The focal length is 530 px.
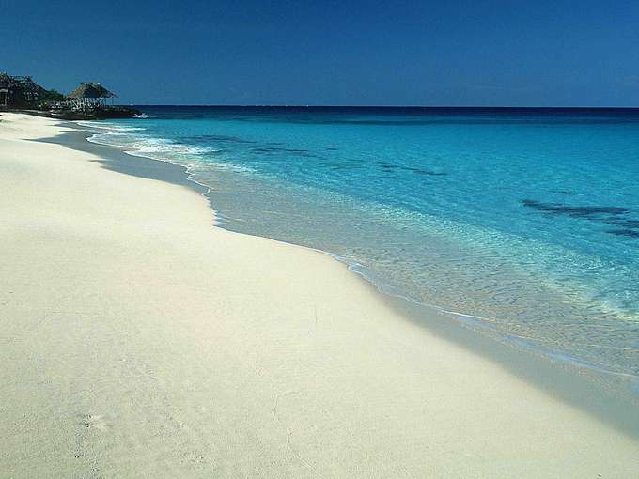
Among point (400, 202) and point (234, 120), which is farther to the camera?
point (234, 120)

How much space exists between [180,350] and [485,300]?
381 cm

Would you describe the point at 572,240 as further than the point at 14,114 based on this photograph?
No

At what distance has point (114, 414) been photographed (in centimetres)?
314

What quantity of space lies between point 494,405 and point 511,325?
1967mm

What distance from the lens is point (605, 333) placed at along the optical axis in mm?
5513

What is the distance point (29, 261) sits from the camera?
553 cm

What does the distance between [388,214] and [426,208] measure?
128cm

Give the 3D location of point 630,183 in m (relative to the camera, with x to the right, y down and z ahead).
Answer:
(10.39, -1.87, 17.66)

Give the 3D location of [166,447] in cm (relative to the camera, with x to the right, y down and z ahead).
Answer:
(-85, 116, 293)

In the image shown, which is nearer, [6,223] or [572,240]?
[6,223]

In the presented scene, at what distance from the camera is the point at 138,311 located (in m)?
4.64

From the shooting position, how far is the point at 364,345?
465 centimetres

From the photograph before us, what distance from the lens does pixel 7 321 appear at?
4136 millimetres

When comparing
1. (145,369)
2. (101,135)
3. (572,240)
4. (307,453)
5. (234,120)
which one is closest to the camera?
(307,453)

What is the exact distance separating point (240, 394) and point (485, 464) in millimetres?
1602

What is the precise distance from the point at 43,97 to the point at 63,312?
76.6 metres

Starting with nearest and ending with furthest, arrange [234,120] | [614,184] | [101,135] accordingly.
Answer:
1. [614,184]
2. [101,135]
3. [234,120]

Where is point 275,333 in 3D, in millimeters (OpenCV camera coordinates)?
(-383, 827, 4616)

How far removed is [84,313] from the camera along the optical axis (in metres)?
4.45

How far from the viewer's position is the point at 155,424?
3.11 metres

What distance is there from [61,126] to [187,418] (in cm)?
4318

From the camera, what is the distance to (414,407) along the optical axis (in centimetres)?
366
